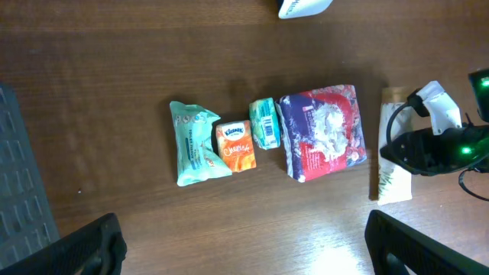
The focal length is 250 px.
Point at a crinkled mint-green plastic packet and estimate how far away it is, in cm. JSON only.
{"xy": [201, 166], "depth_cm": 35.6}
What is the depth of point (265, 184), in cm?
42.1
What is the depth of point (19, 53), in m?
0.34
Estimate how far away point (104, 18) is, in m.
0.36
